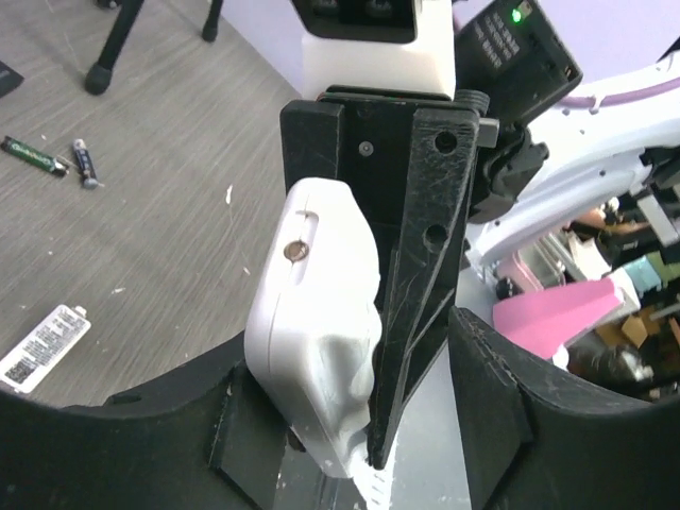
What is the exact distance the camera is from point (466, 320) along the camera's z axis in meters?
0.119

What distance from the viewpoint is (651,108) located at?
32.8 centimetres

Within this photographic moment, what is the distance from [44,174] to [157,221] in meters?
0.088

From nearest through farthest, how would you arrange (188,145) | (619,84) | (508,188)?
(508,188), (619,84), (188,145)

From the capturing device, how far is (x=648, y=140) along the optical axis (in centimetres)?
35.1

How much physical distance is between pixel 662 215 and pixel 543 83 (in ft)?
2.550

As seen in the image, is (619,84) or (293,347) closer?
(293,347)

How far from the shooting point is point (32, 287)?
322 millimetres

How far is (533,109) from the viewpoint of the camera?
221 mm

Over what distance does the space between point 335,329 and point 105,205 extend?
0.355 meters

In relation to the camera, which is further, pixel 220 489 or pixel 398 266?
pixel 398 266

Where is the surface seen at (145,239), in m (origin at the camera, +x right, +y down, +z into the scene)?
(-0.162, -0.013, 0.398)

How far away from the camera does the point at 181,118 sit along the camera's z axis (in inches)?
19.62

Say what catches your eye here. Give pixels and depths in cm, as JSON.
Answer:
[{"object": "white labelled strip", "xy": [40, 349], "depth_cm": 30.3}, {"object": "batteries", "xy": [34, 156], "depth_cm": 35.9}]

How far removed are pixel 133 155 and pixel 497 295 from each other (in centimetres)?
66.4

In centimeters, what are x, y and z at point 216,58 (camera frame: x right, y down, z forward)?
(-15.5, -24.9, 59.6)

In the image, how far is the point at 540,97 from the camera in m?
0.215

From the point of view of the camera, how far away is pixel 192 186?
1.521 ft
